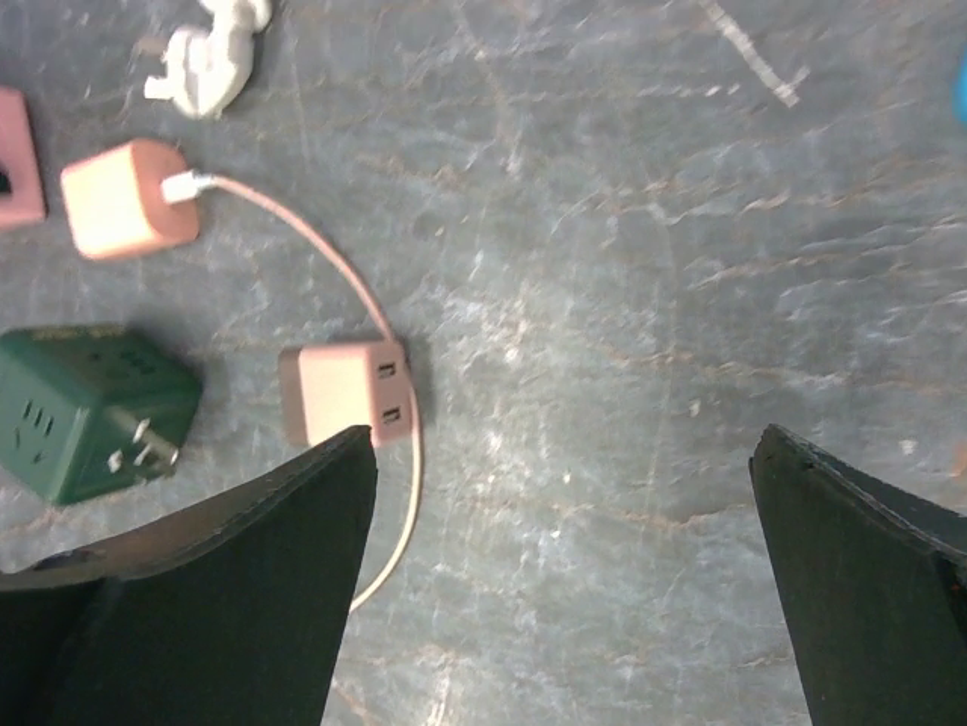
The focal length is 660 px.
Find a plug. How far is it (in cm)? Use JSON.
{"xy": [345, 378], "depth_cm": 24.9}
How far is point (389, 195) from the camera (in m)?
0.266
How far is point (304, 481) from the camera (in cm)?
10.9
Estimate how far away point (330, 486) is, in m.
0.119
